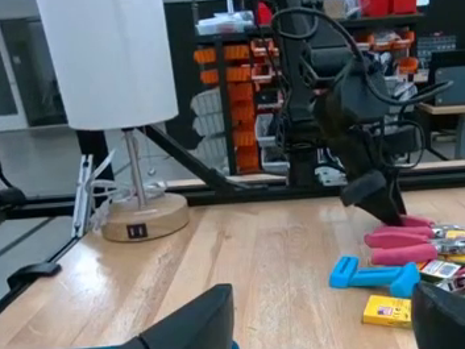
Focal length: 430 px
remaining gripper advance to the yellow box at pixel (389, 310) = 25.4 cm
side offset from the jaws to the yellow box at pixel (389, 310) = 9.1 cm right
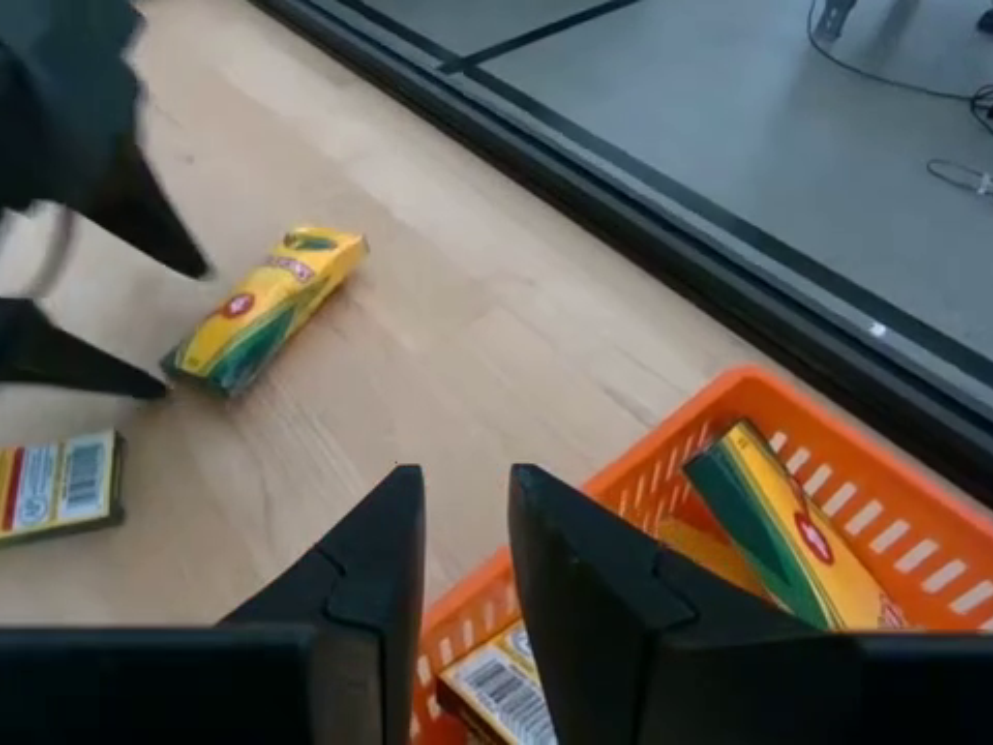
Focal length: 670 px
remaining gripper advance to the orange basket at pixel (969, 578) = 4.1 cm
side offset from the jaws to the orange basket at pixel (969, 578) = 13.1 cm right
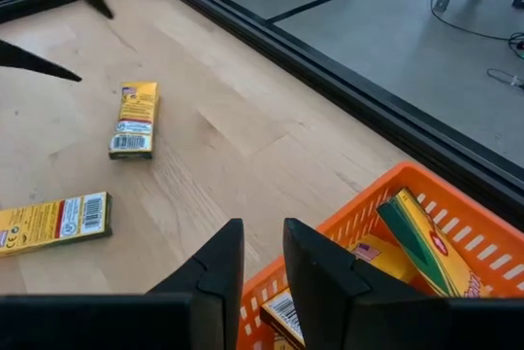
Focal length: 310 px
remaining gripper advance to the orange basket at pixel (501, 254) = 4.5 cm
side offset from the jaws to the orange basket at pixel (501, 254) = 13.3 cm right
